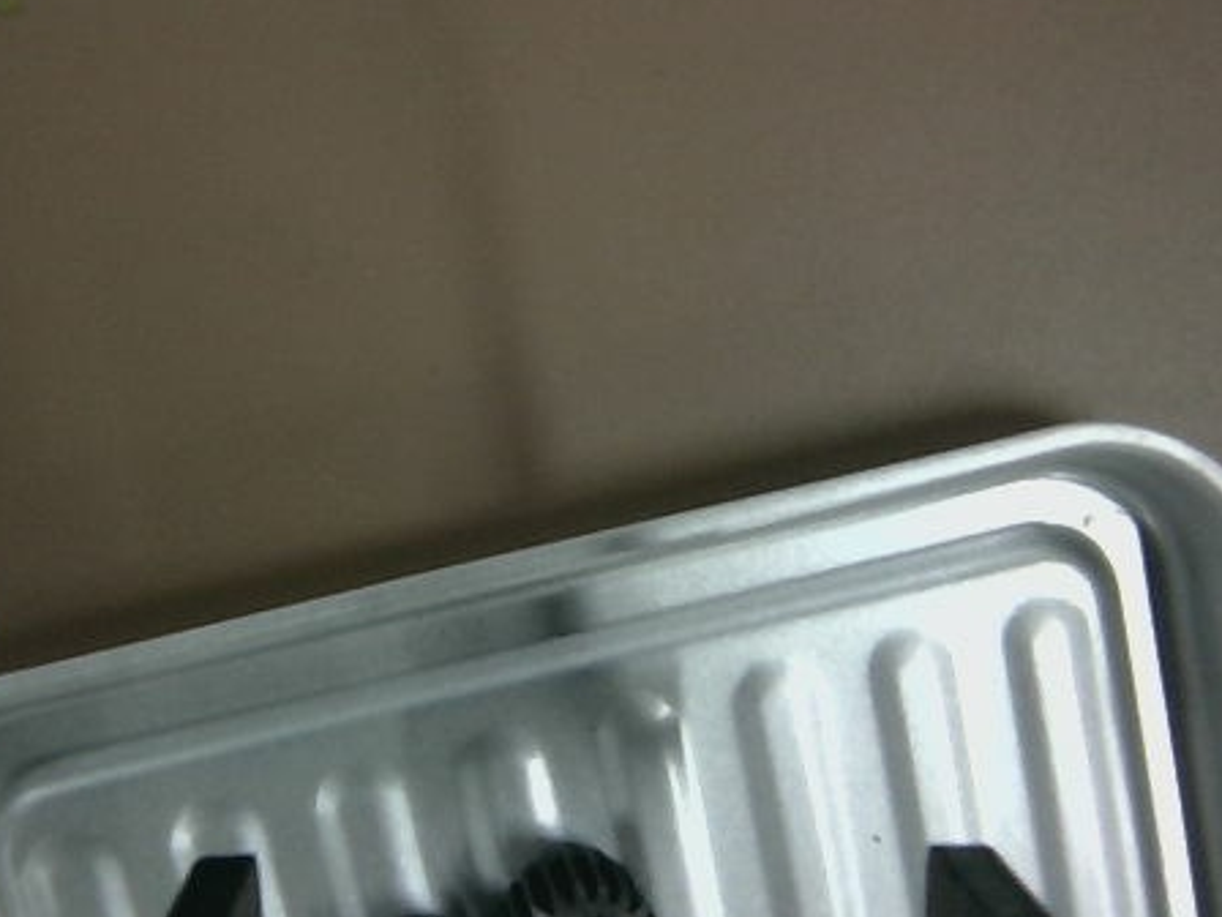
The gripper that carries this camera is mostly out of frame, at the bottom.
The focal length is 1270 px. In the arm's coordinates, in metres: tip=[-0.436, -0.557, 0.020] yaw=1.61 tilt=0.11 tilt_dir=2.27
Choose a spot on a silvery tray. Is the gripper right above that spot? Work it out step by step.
Silvery tray: at (1144, 604)
Going straight down, the gripper lands at: (569, 846)
Offset right in the picture ≈ 0.085 m
Offset up in the picture ≈ 0.031 m
Picture right, in the arm's axes = (cos(yaw), sin(yaw)) = (cos(1.61), sin(1.61)) = (-0.039, 0.999)
Picture up, in the arm's axes = (-sin(yaw), cos(yaw)) = (-0.999, -0.039)
Move = offset right × picture right + offset up × picture up = 0.085 × (-0.039, 0.999) + 0.031 × (-0.999, -0.039) = (-0.034, 0.084) m
Target = tip + move = (-0.436, -0.557) + (-0.034, 0.084) = (-0.470, -0.473) m
Length of the move = √((-0.034)² + 0.084²) = 0.091 m
Lined up (within 0.02 m)? 0.091 ≥ 0.02, so no
